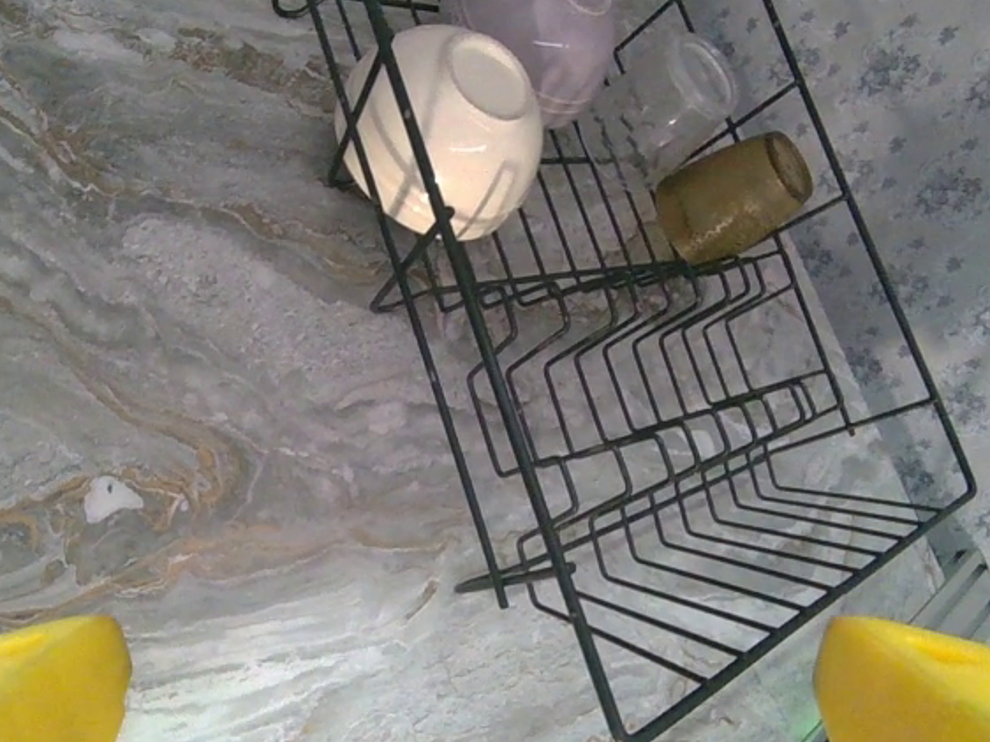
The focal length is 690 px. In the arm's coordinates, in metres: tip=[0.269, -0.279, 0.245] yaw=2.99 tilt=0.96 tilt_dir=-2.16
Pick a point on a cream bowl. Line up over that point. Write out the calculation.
Cream bowl: at (443, 122)
Spot straight below the gripper: (177, 666)
Offset right in the image ≈ 0.069 m
Offset up in the image ≈ 0.238 m
Image right, in the arm's axes = (cos(yaw), sin(yaw)) = (cos(2.99), sin(2.99)) = (-0.989, 0.151)
Image up, in the arm's axes = (-sin(yaw), cos(yaw)) = (-0.151, -0.989)
Move = offset right * image right + offset up * image up = 0.069 * (-0.989, 0.151) + 0.238 * (-0.151, -0.989) = (-0.104, -0.225) m
Goal = tip + move = (0.269, -0.279) + (-0.104, -0.225) = (0.165, -0.504) m
Distance to move = sqrt((-0.104)^2 + (-0.225)^2) = 0.248 m
Lined up to begin with (within 0.02 m)? 0.248 >= 0.02, so no
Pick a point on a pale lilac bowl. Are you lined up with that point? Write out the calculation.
Pale lilac bowl: at (541, 16)
Spot straight below the gripper: (177, 666)
Offset right in the image ≈ 0.127 m
Offset up in the image ≈ 0.339 m
Image right, in the arm's axes = (cos(yaw), sin(yaw)) = (cos(2.99), sin(2.99)) = (-0.989, 0.151)
Image up, in the arm's axes = (-sin(yaw), cos(yaw)) = (-0.151, -0.989)
Move = offset right * image right + offset up * image up = 0.127 * (-0.989, 0.151) + 0.339 * (-0.151, -0.989) = (-0.177, -0.316) m
Goal = tip + move = (0.269, -0.279) + (-0.177, -0.316) = (0.092, -0.595) m
Distance to move = sqrt((-0.177)^2 + (-0.316)^2) = 0.362 m
Lined up (within 0.02 m)? 0.362 >= 0.02, so no
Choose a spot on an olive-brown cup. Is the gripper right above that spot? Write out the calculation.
Olive-brown cup: at (735, 196)
Spot straight below the gripper: (177, 666)
Offset right in the image ≈ 0.280 m
Offset up in the image ≈ 0.280 m
Image right, in the arm's axes = (cos(yaw), sin(yaw)) = (cos(2.99), sin(2.99)) = (-0.989, 0.151)
Image up, in the arm's axes = (-sin(yaw), cos(yaw)) = (-0.151, -0.989)
Move = offset right * image right + offset up * image up = 0.280 * (-0.989, 0.151) + 0.280 * (-0.151, -0.989) = (-0.319, -0.235) m
Goal = tip + move = (0.269, -0.279) + (-0.319, -0.235) = (-0.050, -0.514) m
Distance to move = sqrt((-0.319)^2 + (-0.235)^2) = 0.396 m
Lined up (within 0.02 m)? 0.396 >= 0.02, so no
